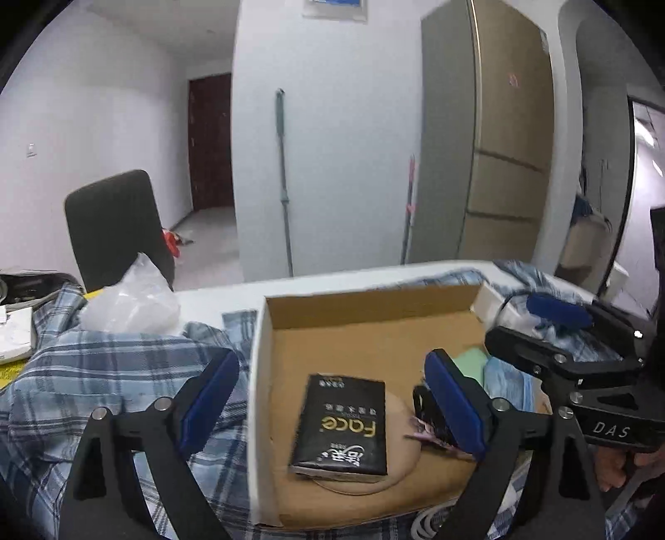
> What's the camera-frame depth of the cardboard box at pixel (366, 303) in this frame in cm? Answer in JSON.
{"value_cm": 24.1}
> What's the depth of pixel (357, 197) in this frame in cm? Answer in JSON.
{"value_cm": 125.0}
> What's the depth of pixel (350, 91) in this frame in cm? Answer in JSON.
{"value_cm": 97.6}
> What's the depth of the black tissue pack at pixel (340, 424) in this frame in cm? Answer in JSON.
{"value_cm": 12.1}
